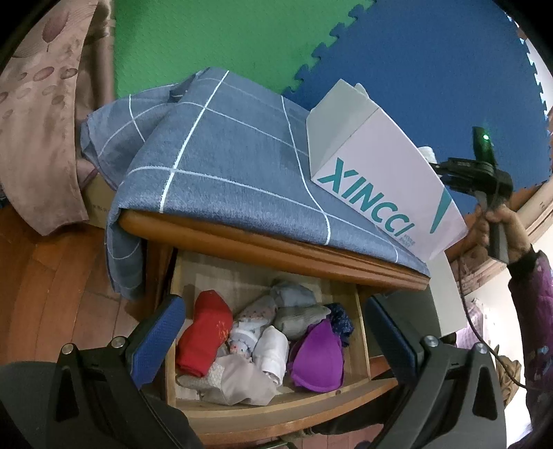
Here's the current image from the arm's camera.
Is it the spot at pixel (189, 297) or the spot at pixel (376, 80) that's farther from the camera? Answer in a sentence.
That would be the spot at pixel (376, 80).
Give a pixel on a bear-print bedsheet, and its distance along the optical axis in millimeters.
I can't tell, because I don't see any bear-print bedsheet.
Estimate how far from the lens the spot at pixel (206, 410) is. Give it in millimeters. A rough figure will do. Tell me briefly.
About 182mm from the camera.
Depth to the blue checked cloth near (225, 147), please. Give it in millimeters. A rough figure will do. Tell me briefly.
Around 179mm.
What distance is the open wooden drawer near (277, 402) from the camera at? Give it in millimeters. A rough figure will do. Tell me briefly.
About 236mm from the camera.
